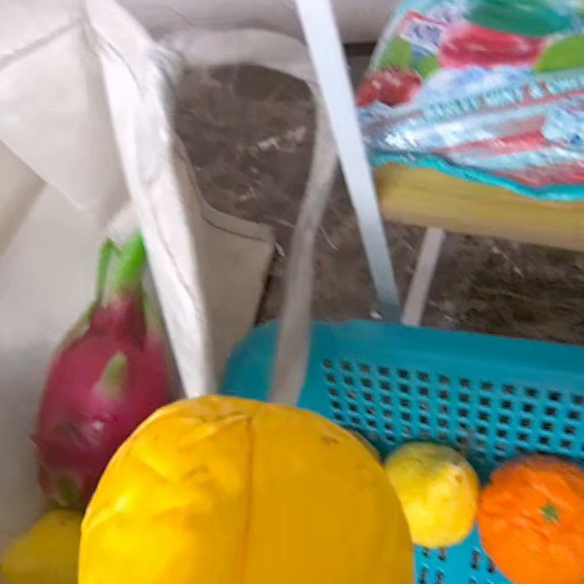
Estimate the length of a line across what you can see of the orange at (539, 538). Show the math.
Actual span: about 6.5 cm
Opposite edges: (513, 583), (581, 468)
Span in the image = sqrt((581 - 513)^2 + (583 - 468)^2) = 134 px
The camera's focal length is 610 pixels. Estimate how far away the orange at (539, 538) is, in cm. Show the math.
Depth = focal length * actual span / span in the image = 610 * 6.5 / 134 = 29.6 cm
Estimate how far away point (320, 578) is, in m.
0.088
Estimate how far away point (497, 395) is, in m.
0.315
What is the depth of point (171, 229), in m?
0.241
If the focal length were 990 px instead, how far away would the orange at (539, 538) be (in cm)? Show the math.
Depth = focal length * actual span / span in the image = 990 * 6.5 / 134 = 48.0 cm
